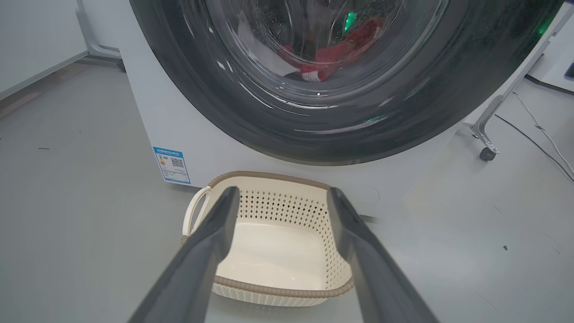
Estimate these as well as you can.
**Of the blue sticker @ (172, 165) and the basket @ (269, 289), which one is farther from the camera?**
blue sticker

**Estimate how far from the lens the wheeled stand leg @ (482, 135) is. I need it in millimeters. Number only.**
890

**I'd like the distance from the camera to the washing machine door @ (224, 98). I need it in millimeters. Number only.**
317

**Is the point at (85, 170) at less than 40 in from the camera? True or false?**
True

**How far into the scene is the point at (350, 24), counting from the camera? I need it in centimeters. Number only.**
30.7

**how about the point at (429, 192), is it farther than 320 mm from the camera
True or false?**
True

